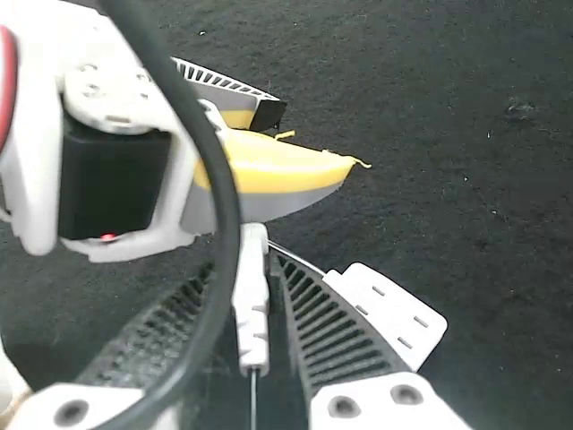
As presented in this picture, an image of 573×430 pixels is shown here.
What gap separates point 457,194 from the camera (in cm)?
23.5

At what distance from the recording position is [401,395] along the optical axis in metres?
0.08

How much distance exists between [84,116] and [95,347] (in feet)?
0.47

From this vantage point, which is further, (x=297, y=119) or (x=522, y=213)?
(x=297, y=119)

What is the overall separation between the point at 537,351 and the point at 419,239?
0.07 m

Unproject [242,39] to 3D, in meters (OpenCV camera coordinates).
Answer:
(-0.032, -0.140, 0.338)

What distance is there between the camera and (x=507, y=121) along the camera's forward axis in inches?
10.43

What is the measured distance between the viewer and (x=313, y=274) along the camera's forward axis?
0.11 metres

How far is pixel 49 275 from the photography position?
0.22 meters

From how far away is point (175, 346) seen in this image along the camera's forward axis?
8.8 cm

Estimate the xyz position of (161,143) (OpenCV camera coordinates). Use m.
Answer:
(-0.029, -0.016, 0.099)

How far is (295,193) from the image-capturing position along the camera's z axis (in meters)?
0.12

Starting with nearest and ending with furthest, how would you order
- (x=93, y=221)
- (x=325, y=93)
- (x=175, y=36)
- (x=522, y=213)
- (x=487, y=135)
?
(x=93, y=221)
(x=522, y=213)
(x=487, y=135)
(x=325, y=93)
(x=175, y=36)

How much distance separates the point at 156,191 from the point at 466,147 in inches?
8.32

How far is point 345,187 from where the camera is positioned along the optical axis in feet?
0.80

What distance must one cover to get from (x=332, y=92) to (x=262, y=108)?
143 millimetres

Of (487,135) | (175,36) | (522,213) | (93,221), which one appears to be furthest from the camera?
(175,36)

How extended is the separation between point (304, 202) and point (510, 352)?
0.428 feet

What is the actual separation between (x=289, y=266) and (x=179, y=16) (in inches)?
12.82

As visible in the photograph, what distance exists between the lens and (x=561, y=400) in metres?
0.17

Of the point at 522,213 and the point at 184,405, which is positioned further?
the point at 522,213

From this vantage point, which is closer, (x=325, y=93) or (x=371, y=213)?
(x=371, y=213)

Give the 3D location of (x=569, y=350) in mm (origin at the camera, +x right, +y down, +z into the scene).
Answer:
(129, 63, 180)
